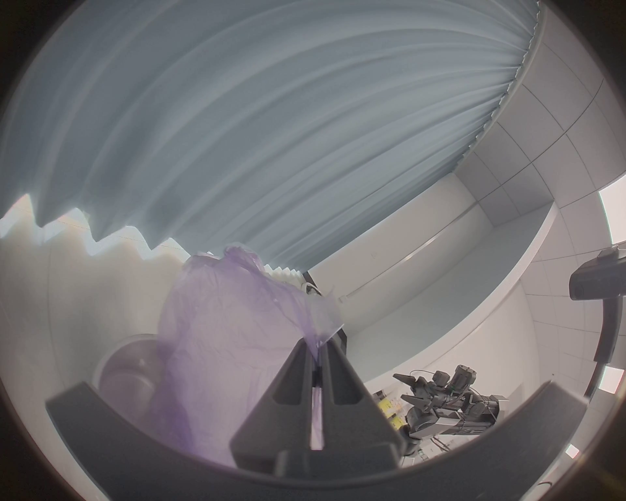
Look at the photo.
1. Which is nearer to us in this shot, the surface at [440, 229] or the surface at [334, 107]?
the surface at [334, 107]
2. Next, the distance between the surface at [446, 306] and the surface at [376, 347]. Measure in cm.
around 72 cm
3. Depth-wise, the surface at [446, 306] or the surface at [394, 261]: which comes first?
the surface at [446, 306]
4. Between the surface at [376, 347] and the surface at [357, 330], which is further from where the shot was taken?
the surface at [357, 330]
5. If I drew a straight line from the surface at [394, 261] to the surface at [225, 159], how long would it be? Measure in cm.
around 207 cm
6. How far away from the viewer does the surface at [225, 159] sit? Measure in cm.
around 41 cm
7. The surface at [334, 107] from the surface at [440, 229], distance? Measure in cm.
around 221 cm
